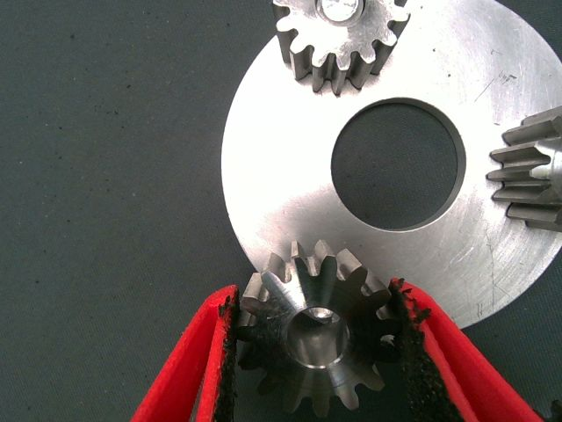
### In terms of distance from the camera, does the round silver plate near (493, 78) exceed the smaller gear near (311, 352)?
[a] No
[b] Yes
[b] Yes

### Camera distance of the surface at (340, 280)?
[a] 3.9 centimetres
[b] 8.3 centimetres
[b] 8.3 centimetres

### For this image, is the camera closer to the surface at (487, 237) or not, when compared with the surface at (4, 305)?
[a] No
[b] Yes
[b] Yes

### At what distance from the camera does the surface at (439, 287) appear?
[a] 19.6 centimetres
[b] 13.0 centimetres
[b] 13.0 centimetres

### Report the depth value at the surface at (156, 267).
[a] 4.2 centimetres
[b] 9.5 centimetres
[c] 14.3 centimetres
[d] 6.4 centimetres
[c] 14.3 centimetres

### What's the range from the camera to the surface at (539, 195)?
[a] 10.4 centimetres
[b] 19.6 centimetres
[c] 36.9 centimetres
[a] 10.4 centimetres

